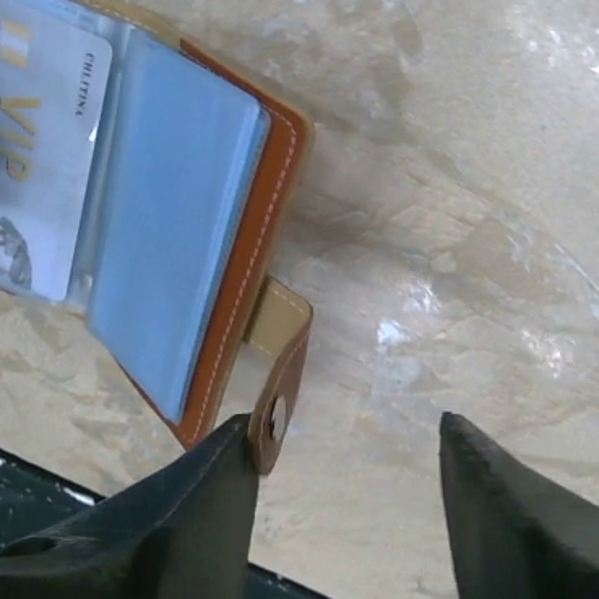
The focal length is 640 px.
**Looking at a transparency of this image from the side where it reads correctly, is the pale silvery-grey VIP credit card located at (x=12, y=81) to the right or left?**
left

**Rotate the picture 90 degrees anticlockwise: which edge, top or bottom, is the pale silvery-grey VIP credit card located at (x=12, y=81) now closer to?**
bottom

